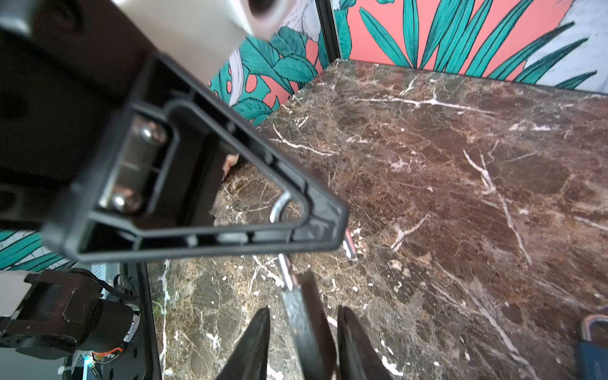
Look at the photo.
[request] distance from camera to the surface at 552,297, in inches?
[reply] 8.2
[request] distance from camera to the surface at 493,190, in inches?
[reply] 11.1
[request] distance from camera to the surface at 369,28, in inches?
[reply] 21.9
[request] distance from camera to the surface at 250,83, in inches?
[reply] 23.5
